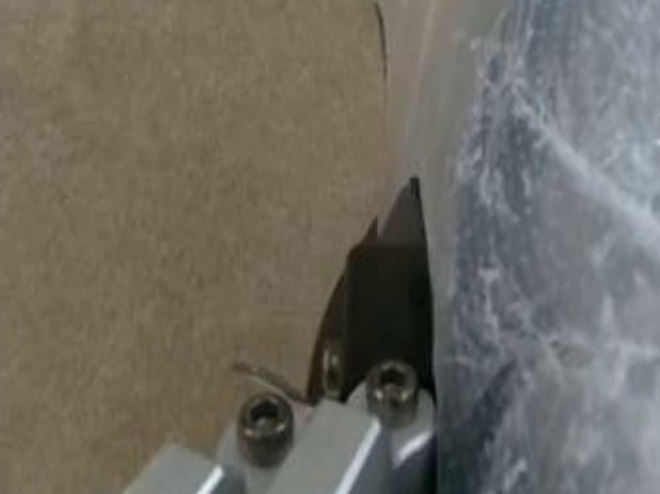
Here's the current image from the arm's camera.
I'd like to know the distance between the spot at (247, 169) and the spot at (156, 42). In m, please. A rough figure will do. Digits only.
0.10
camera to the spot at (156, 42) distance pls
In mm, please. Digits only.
449
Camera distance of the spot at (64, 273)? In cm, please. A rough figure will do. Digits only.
40
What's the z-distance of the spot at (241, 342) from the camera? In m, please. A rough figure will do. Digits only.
0.39
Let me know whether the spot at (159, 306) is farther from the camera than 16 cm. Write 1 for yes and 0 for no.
1
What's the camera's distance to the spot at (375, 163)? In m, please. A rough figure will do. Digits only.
0.44
